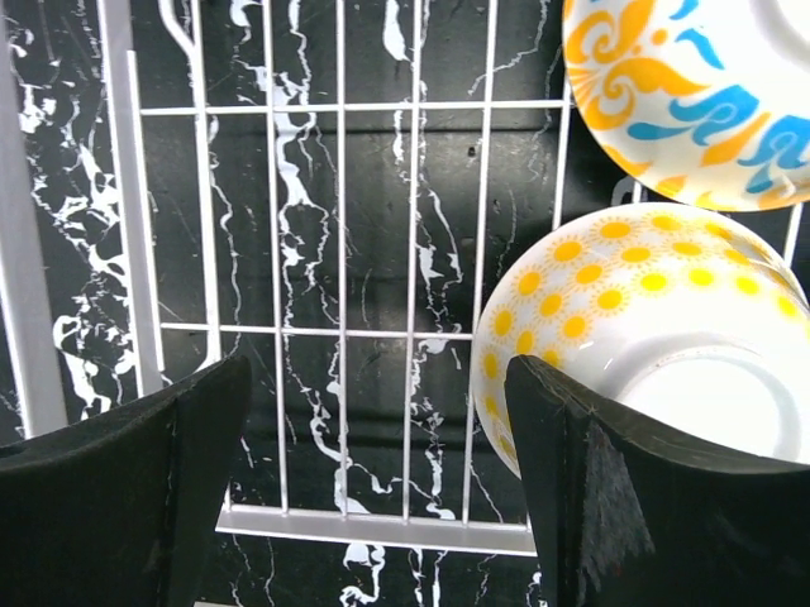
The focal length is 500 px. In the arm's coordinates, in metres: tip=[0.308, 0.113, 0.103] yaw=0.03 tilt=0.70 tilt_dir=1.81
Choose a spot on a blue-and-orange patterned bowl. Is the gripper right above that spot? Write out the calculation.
Blue-and-orange patterned bowl: at (690, 87)
Where the gripper would land: (415, 307)
Gap right in the image ≈ 0.081 m
Gap up in the image ≈ 0.078 m
Image right, in the arm's axes = (cos(yaw), sin(yaw)) = (cos(0.03), sin(0.03)) = (1.000, 0.030)
Image up, in the arm's axes = (-sin(yaw), cos(yaw)) = (-0.030, 1.000)
Move = gap right × image right + gap up × image up = 0.081 × (1.000, 0.030) + 0.078 × (-0.030, 1.000) = (0.079, 0.080) m
Target = tip + move = (0.308, 0.113) + (0.079, 0.080) = (0.387, 0.193) m
Length of the move = √(0.079² + 0.080²) = 0.112 m
Lined up (within 0.02 m)? 0.112 ≥ 0.02, so no
